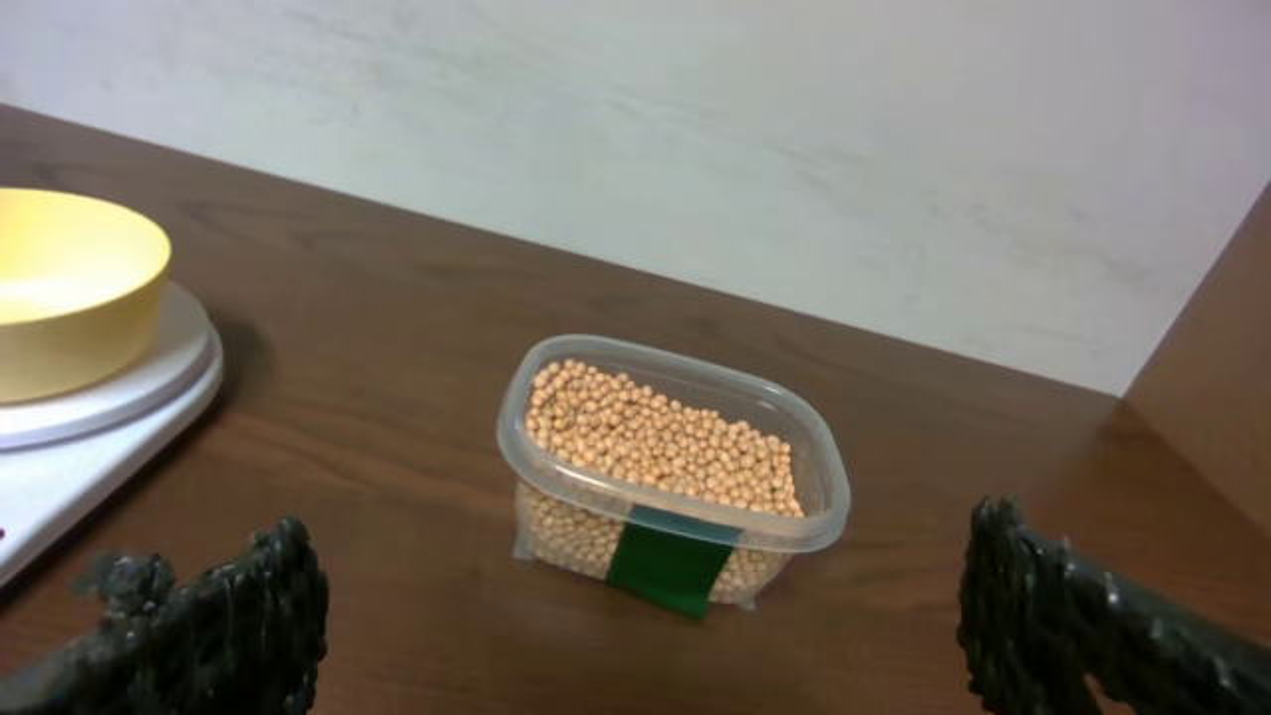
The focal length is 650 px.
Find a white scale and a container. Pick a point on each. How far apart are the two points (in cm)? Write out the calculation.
White scale: pixel (86, 435), depth ≈ 26.5 cm
Container: pixel (563, 489), depth ≈ 25.1 cm
Gap in the image plane ≈ 20.1 cm
Depth gap = 26.5 - 25.1 = 1.4 cm
Straight-line distance = √(gap in the image plane² + depth gap²) = √(20.1² + 1.4²) = 20.1 cm
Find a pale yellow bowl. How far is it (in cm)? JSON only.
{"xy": [86, 251], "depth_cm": 30.4}
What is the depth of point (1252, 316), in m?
0.579
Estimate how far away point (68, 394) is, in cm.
26.0
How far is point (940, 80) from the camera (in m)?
0.542
